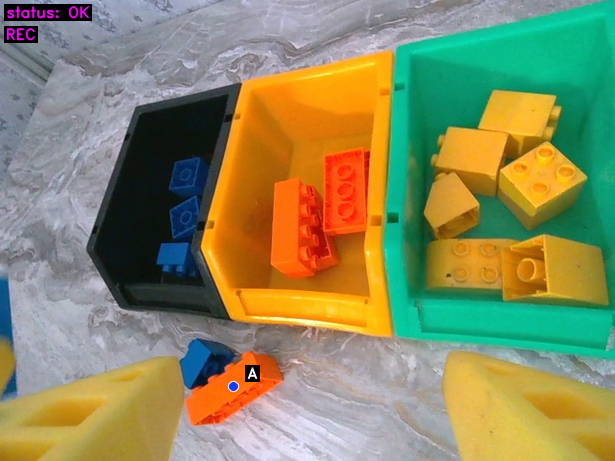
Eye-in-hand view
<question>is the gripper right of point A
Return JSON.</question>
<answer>{"result": true}</answer>
